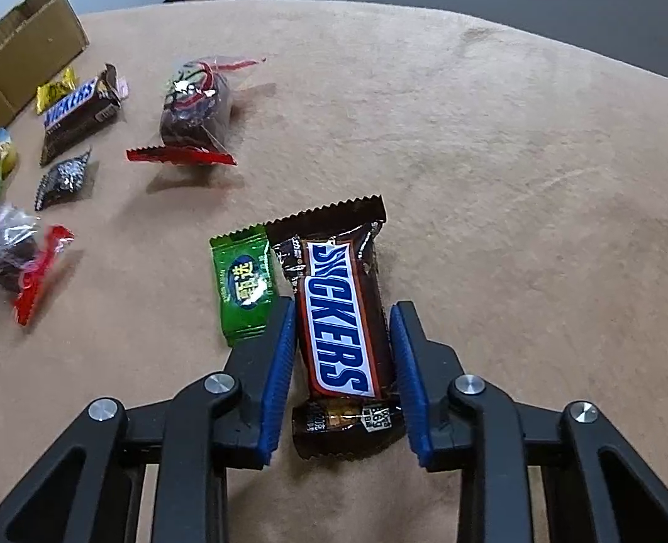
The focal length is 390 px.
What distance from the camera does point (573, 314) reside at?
0.127 metres

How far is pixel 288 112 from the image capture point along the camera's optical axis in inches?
7.26

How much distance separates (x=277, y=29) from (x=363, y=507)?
265 mm

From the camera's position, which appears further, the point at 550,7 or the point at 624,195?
the point at 550,7

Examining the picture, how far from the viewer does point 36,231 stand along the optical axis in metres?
0.162

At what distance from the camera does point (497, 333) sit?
0.130 meters

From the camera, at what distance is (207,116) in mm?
157

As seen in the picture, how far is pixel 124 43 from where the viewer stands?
250mm

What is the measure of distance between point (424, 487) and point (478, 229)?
0.324ft

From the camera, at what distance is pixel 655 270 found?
0.125 meters

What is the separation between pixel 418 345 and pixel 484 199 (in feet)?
0.267

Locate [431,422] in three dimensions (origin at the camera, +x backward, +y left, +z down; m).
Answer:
(-0.077, -0.020, 0.033)

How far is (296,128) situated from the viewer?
0.179 meters

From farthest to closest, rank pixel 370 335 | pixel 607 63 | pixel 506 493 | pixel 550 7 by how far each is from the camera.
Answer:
pixel 550 7, pixel 607 63, pixel 370 335, pixel 506 493

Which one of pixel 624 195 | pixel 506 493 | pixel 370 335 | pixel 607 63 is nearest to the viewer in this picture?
pixel 506 493

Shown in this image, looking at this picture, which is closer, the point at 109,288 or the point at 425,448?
the point at 425,448

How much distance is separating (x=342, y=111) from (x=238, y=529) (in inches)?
7.36

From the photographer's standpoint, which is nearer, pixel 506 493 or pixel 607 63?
pixel 506 493

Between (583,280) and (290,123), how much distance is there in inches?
5.99

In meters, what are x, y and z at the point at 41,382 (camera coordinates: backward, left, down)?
(-0.139, 0.136, 0.059)

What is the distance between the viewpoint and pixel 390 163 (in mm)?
164

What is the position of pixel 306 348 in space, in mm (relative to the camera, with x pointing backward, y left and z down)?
(-114, 8, 23)

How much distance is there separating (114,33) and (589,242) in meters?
0.391
